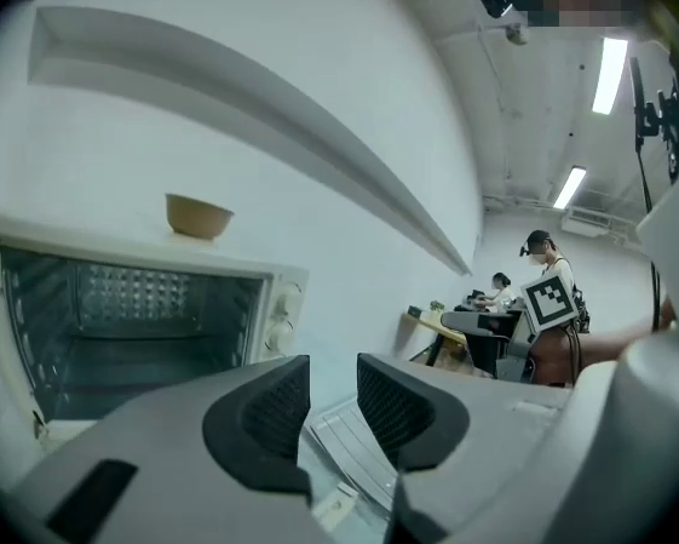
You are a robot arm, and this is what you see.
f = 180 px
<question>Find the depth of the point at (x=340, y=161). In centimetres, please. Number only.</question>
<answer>71.0</answer>
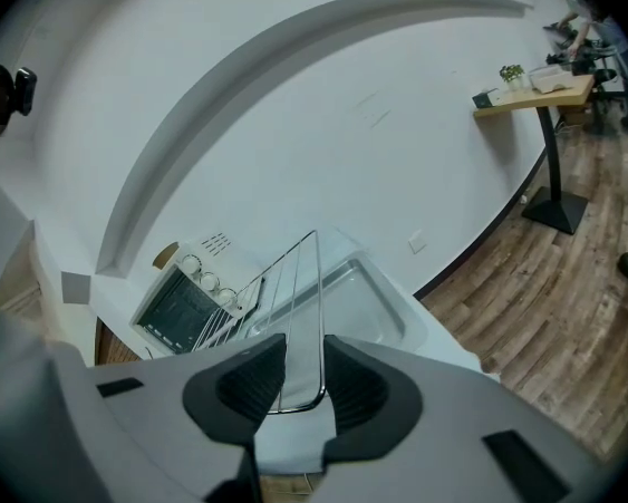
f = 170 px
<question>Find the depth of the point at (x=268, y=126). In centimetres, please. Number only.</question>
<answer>55.3</answer>
